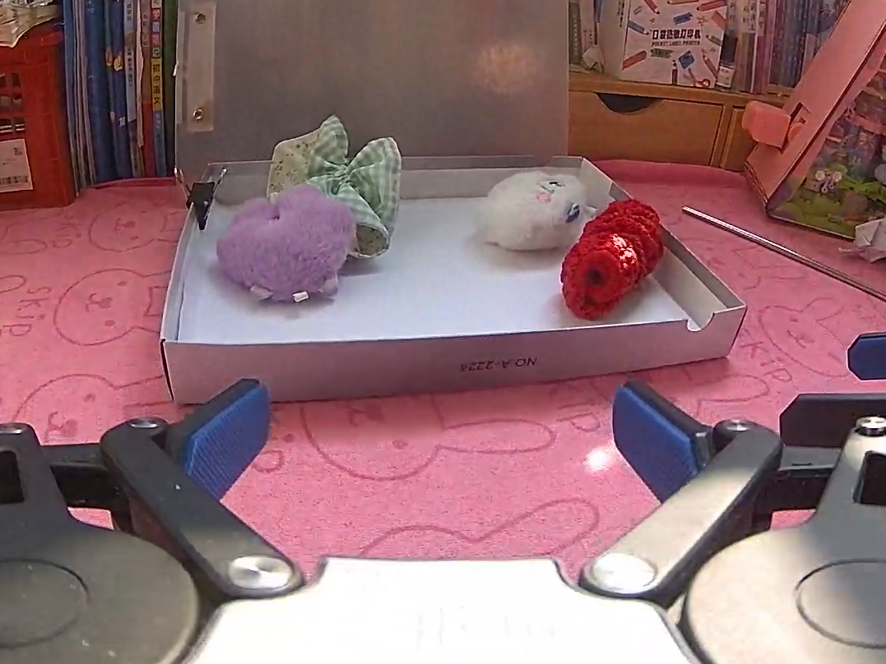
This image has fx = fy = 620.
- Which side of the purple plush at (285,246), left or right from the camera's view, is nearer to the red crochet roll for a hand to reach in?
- Right.
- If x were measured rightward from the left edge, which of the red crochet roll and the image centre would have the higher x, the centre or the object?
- The object.
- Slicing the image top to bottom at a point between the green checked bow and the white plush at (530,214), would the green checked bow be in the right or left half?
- Left.
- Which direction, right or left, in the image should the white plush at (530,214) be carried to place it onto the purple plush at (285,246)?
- Left.
